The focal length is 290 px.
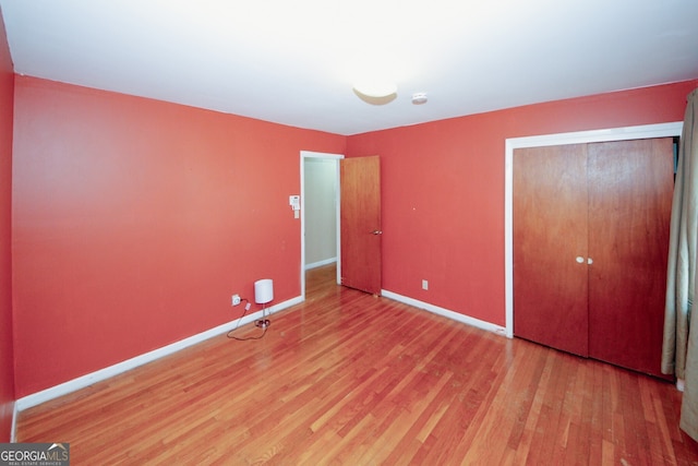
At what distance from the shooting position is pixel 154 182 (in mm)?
2717

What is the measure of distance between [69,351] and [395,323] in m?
3.00

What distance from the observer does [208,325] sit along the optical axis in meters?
3.19

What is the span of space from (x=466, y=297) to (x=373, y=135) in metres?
2.53

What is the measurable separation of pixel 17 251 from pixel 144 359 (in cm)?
130

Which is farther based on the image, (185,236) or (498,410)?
(185,236)

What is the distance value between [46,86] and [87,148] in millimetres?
466

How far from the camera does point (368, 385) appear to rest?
7.84 ft

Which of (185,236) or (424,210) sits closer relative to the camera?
(185,236)

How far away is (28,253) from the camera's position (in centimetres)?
213

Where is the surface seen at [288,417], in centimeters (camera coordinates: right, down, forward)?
(-42, 129, 206)

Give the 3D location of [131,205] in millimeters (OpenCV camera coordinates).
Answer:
(-1910, -239, 2590)

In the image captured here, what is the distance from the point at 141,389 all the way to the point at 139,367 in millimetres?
375

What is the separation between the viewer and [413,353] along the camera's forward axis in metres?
2.87

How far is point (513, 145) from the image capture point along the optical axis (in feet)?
9.91

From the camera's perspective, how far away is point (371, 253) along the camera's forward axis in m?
4.39

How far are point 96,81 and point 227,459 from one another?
2.79m

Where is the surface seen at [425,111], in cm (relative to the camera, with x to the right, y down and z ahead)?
(83, -131, 320)

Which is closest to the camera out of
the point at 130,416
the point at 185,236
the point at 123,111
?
the point at 130,416

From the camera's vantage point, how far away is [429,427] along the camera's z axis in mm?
1975

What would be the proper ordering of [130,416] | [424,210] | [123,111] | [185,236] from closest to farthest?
[130,416] < [123,111] < [185,236] < [424,210]

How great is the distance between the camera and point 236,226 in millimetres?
3365

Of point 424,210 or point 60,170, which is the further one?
point 424,210
